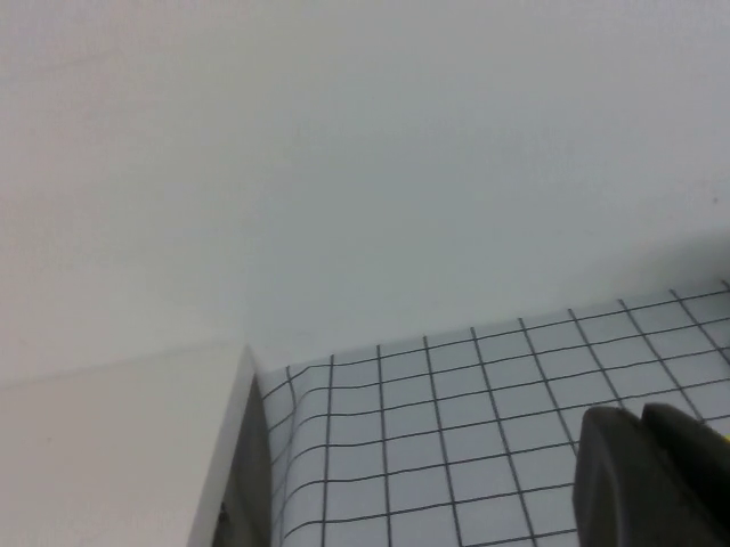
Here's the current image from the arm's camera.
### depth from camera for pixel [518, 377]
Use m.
0.675 metres.

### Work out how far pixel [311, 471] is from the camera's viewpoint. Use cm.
Estimated at 62.0 centimetres.

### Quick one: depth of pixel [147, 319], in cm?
Close to 74.2 centimetres.

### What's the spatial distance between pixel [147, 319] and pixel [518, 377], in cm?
Around 39.0 centimetres, point to point.

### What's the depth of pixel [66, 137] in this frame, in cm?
Approximately 63.6 centimetres.

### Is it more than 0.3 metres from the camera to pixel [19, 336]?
Yes

